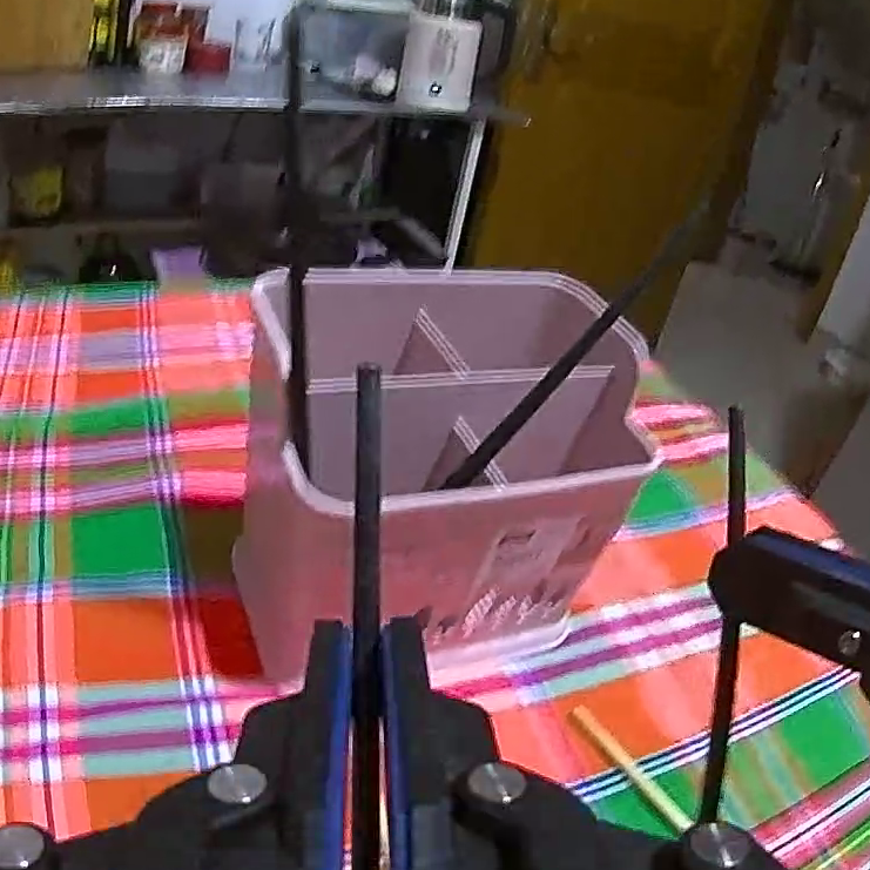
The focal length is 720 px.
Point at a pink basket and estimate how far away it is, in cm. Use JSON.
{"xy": [442, 539], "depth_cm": 24.3}
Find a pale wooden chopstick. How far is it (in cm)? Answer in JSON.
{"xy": [633, 773], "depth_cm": 26.7}
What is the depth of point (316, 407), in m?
0.24
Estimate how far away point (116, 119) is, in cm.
133.1
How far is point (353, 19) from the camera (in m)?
1.30
